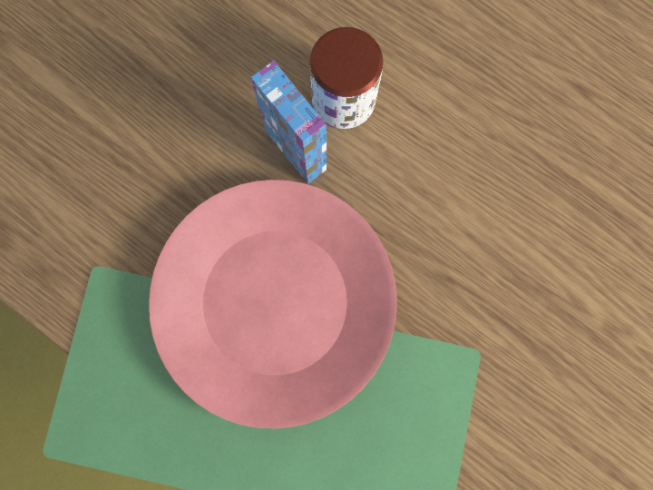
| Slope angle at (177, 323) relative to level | 28° |
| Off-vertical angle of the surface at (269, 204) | 62° |
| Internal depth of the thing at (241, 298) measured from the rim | 2.7 cm |
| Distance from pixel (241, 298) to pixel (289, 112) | 23.2 cm |
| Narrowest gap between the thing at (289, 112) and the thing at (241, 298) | 0.7 cm |
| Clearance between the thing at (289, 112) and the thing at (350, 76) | 3.1 cm |
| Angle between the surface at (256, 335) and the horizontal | 0° |
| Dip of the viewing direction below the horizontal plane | 82° |
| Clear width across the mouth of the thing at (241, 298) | 26.3 cm |
